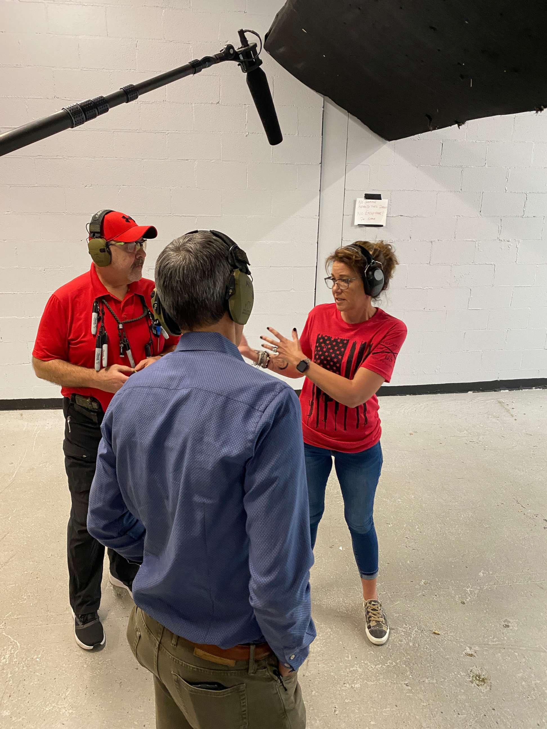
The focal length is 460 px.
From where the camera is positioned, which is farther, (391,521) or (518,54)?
(391,521)

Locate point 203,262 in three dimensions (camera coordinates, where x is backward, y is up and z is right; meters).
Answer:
(-0.81, 0.18, -0.12)

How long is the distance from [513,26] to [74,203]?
2.91m

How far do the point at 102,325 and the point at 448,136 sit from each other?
3.32m

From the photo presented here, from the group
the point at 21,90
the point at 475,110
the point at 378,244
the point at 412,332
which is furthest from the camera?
the point at 412,332

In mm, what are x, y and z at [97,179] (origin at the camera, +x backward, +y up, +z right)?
(-3385, 1352, -1280)

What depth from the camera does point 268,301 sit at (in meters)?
3.84

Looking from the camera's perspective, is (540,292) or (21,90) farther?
(540,292)

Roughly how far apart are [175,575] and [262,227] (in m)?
3.17

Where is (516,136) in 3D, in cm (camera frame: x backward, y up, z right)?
(-375, 184, 196)

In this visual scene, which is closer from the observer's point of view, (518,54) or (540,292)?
(518,54)

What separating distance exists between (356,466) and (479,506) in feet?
4.51

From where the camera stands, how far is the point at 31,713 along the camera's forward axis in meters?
1.52

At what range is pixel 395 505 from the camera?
2.68 meters

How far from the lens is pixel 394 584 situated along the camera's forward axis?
2104 mm

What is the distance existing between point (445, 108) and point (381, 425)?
89.0 inches

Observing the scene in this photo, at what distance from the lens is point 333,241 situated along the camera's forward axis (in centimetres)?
380

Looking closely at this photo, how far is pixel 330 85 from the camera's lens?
3199 mm

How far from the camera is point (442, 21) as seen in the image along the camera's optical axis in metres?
1.79

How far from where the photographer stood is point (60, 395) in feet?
12.2

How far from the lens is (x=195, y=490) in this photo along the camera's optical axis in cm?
79

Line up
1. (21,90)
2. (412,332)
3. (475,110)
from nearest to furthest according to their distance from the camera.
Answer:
(475,110)
(21,90)
(412,332)

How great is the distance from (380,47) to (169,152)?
170 centimetres
